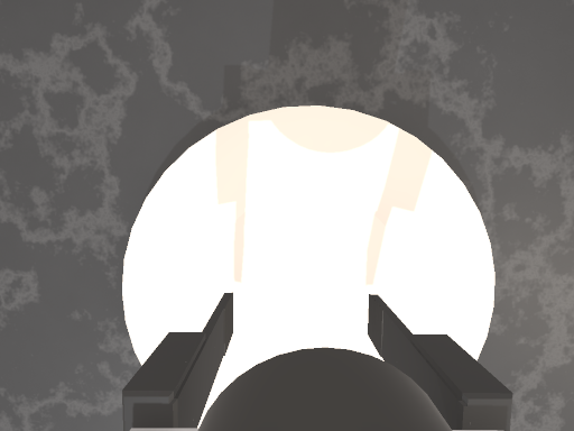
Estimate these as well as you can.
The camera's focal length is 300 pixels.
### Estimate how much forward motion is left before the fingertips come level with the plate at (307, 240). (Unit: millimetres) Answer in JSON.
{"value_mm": 19}

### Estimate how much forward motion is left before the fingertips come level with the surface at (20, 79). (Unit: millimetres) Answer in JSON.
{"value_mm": 22}

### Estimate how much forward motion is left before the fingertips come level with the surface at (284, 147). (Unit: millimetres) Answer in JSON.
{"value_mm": 10}

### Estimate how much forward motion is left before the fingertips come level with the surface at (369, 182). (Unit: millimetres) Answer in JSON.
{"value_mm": 13}

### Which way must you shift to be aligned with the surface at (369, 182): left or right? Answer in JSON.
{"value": "right"}

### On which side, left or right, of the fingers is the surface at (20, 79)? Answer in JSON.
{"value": "left"}

